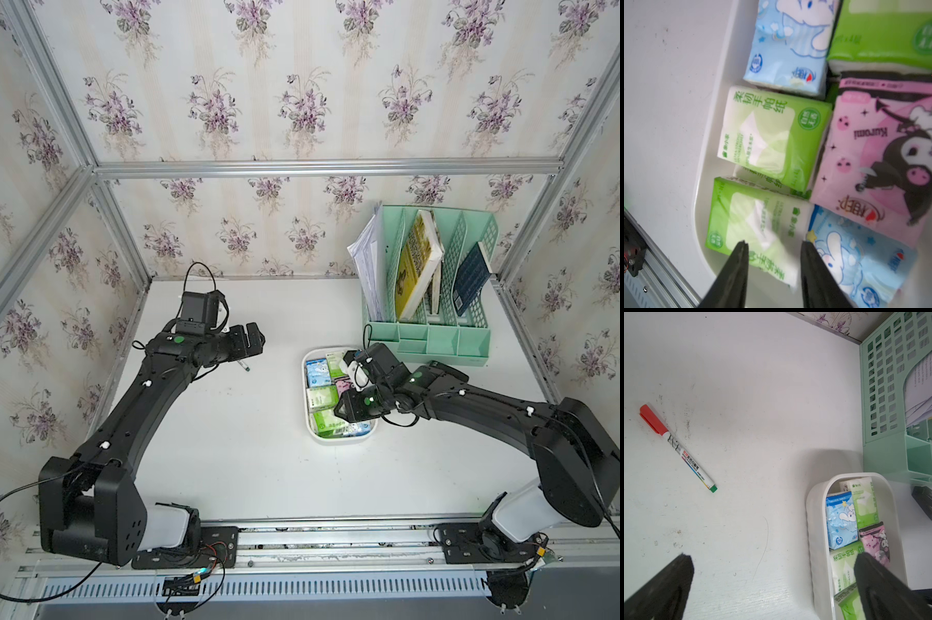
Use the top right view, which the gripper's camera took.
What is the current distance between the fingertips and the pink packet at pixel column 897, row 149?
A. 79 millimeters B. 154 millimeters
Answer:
A
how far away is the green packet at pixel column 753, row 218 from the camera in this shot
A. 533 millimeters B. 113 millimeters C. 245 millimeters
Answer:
B
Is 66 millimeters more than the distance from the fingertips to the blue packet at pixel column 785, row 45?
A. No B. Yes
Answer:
A
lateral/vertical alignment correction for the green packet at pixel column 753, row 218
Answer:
11 millimeters to the left and 2 millimeters up
